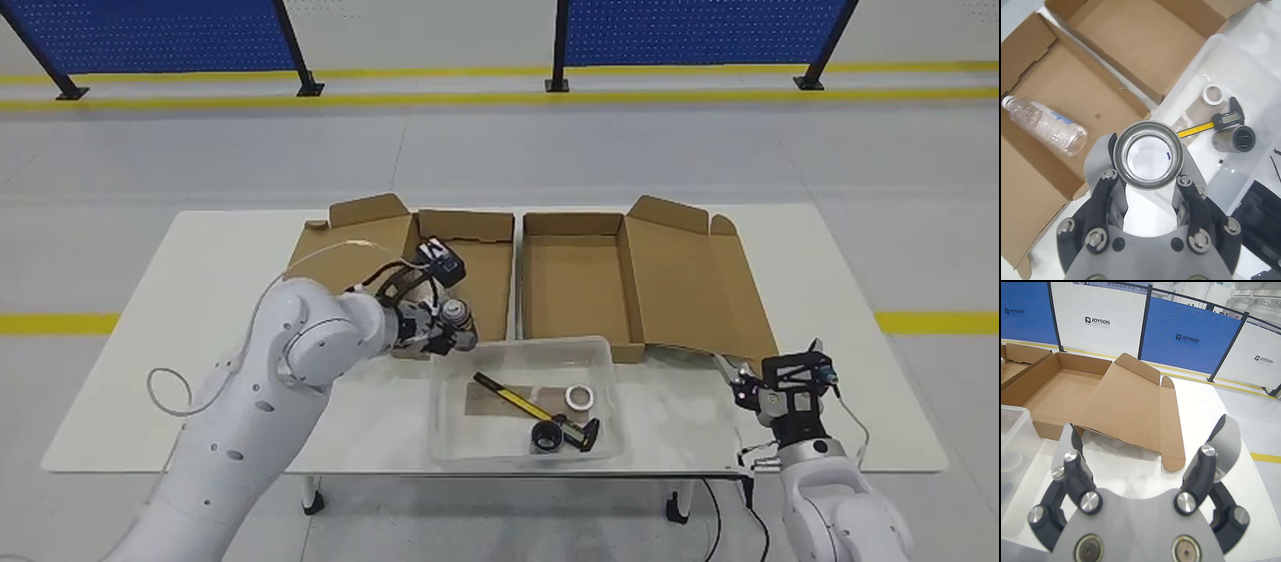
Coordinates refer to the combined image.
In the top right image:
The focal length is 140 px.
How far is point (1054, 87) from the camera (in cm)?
31.2
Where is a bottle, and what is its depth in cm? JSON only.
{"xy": [1045, 125], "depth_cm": 25.3}
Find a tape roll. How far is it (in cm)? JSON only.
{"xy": [1213, 94], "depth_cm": 31.7}
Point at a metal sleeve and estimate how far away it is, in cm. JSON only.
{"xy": [1148, 128], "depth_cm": 10.3}
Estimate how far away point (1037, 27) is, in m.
0.268
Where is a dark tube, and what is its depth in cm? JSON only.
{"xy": [1242, 140], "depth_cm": 26.4}
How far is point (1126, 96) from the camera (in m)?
0.295
